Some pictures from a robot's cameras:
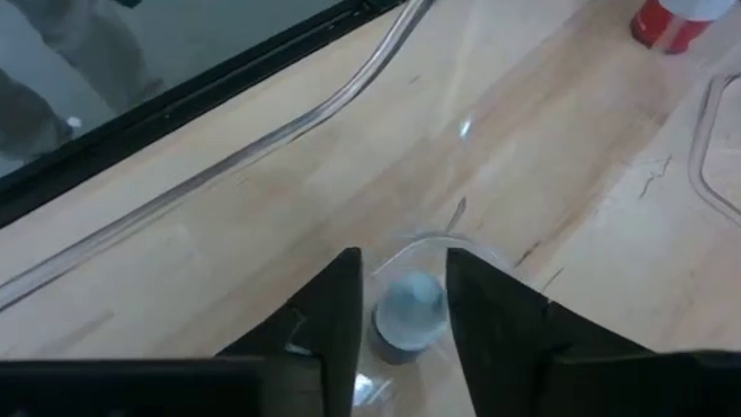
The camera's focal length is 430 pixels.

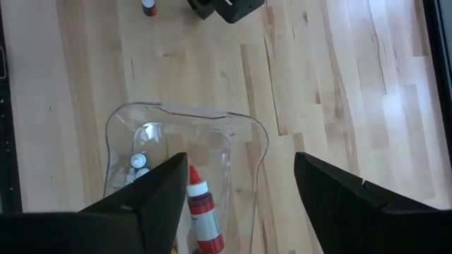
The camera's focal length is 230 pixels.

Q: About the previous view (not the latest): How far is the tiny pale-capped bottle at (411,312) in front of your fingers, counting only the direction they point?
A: 0.9 centimeters
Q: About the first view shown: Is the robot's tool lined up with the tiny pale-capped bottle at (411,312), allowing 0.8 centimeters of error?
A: no
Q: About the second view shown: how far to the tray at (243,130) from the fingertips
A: 25.1 centimeters
